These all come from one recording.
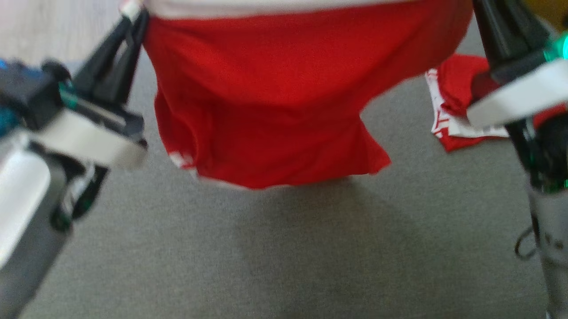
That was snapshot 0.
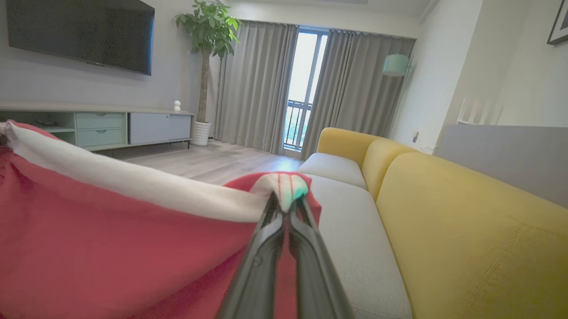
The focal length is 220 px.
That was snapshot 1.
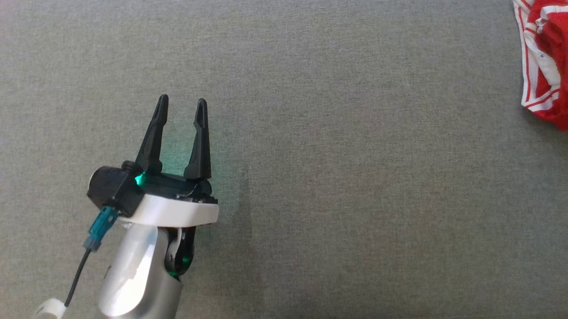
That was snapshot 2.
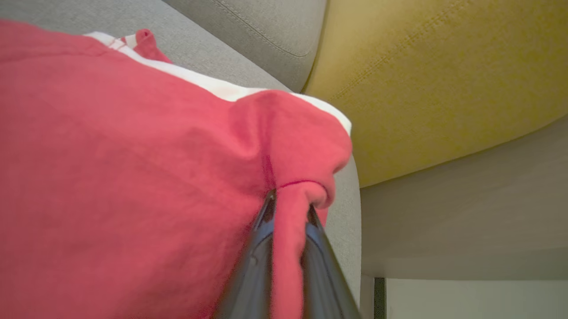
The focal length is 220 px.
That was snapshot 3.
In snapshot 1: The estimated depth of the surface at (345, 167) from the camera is 2.04 m.
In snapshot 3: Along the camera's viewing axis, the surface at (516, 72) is 0.27 m out.
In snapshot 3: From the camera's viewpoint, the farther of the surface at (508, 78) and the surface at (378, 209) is the surface at (378, 209).
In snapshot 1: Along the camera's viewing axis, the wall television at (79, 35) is 1.71 m out.
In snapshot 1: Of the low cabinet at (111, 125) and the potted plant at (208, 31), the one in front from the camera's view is the low cabinet.
